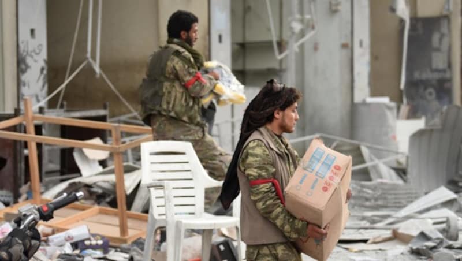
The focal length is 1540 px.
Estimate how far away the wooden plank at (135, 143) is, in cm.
1307.8
